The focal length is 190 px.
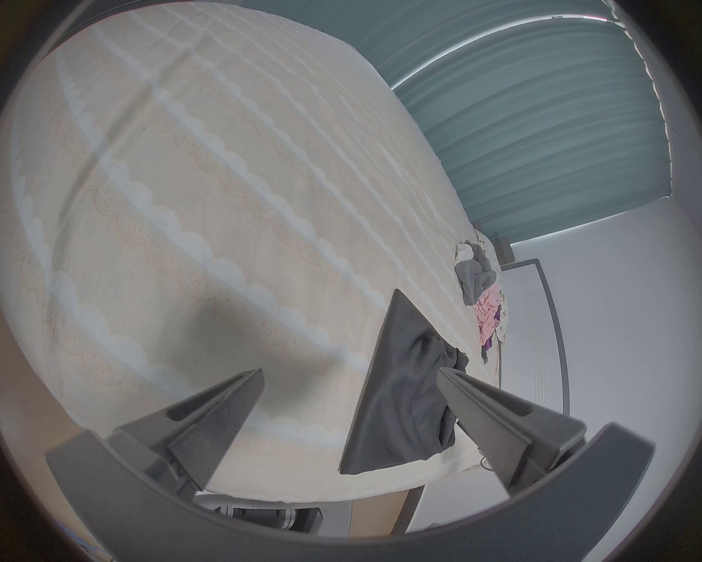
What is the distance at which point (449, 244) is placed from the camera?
53.6 cm

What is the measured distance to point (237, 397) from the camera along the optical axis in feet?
0.214

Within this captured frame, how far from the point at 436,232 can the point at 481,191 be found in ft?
4.464

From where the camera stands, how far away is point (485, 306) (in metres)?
0.637

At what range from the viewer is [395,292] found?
24.8 centimetres

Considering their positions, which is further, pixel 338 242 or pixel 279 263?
pixel 338 242

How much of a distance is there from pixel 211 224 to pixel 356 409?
0.202 meters

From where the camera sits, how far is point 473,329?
58.1 cm

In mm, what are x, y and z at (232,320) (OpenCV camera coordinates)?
(-77, 26, 111)

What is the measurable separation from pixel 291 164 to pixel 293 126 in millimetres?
68

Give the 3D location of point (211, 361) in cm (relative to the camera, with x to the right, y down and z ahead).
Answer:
(-8.5, 4.9, 9.5)

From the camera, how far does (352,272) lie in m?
0.203

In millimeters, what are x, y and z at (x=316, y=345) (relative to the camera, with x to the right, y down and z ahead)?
(-28, 53, 152)

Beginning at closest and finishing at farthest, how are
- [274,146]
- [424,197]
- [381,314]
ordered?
[274,146]
[381,314]
[424,197]

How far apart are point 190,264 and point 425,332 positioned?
0.935ft

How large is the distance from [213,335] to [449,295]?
46.9 cm

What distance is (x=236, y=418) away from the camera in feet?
0.201

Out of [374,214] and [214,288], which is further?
[374,214]

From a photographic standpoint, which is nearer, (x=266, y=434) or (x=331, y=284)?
(x=266, y=434)

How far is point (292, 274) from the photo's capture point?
0.152 meters

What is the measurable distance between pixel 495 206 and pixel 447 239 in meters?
1.373

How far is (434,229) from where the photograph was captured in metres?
0.454

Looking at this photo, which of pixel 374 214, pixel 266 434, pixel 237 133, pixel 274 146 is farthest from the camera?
pixel 374 214
